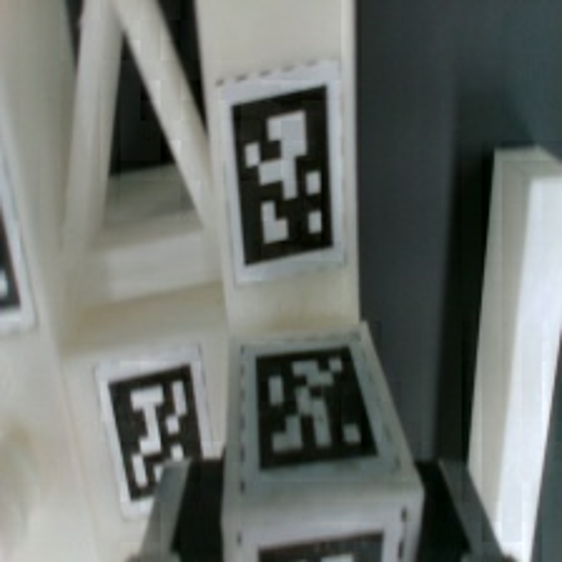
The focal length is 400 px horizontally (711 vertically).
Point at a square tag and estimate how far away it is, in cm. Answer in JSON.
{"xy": [282, 129], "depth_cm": 11.4}
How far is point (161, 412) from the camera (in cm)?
13.9
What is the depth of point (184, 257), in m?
0.141
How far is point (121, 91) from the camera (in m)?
0.175
